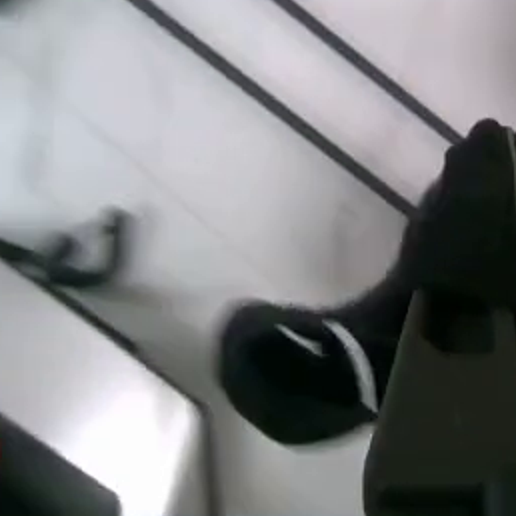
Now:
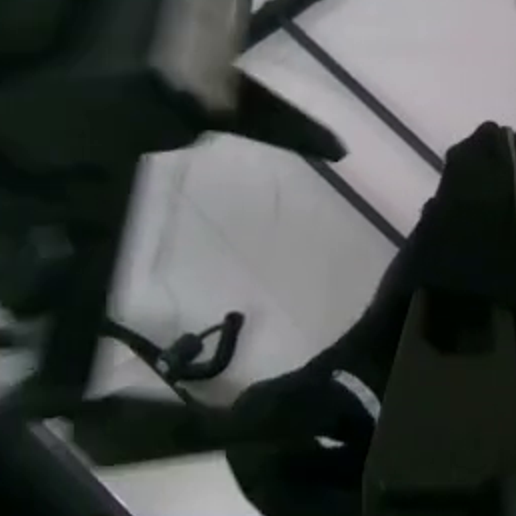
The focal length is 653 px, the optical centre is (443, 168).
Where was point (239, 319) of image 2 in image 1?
[126, 218]
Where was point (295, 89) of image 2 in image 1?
out of view
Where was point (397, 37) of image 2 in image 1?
out of view
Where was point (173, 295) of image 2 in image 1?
[53, 201]
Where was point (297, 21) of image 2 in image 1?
out of view
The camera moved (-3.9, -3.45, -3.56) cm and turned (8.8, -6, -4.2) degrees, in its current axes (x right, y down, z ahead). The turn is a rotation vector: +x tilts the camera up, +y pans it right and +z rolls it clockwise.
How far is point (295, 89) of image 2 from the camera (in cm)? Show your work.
Match in image 1: out of view, so can't triangulate
Estimated depth ~ 104.1 cm
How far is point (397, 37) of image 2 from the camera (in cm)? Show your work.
Match in image 1: out of view, so can't triangulate
Estimated depth ~ 114.2 cm
